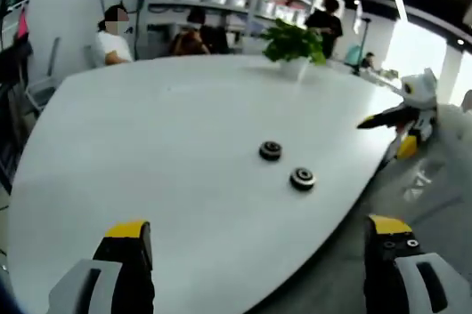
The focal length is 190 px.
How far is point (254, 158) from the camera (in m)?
0.344
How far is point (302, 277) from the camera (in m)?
0.176
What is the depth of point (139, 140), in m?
0.354
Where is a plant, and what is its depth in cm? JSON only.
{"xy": [292, 43], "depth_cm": 83.5}
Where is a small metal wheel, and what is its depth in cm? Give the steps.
Pixel: (302, 179)
Edge pixels: (293, 170), (311, 188)
Apparent size = √((311 - 293)² + (188 - 170)²) = 25 px
Actual size ≈ 4.1 cm
Depth = focal length × actual size / apparent size = 190 × 4.1 / 25 = 31.2 cm
